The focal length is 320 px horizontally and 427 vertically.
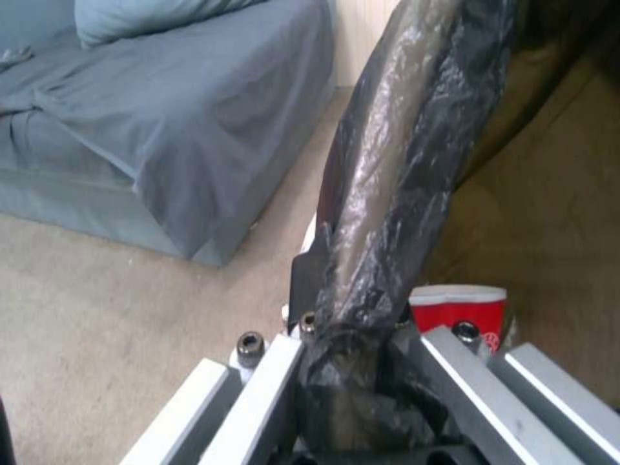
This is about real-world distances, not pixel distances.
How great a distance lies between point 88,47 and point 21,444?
2.948ft

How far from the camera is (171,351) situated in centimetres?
59.2

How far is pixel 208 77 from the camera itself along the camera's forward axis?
22.92 inches

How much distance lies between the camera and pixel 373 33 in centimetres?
110.0

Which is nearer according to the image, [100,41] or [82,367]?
[82,367]

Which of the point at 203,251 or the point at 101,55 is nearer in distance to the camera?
the point at 203,251

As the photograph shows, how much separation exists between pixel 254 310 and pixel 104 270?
1.474 feet

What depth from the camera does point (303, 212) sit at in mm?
797

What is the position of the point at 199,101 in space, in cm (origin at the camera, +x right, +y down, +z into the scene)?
(-18.9, -17.2, 54.4)

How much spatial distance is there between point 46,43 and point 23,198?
0.615m

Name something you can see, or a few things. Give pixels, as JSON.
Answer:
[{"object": "dark bag liner", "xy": [381, 193]}]

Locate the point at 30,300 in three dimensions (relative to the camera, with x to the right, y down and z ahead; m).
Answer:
(-0.695, 0.124, 0.780)

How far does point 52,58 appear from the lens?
1.003 m

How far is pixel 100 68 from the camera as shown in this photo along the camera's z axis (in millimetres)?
767

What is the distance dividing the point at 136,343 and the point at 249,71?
46.9 centimetres

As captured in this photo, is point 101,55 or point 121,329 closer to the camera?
point 121,329

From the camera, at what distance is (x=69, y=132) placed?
587mm

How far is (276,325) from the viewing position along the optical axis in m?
0.597
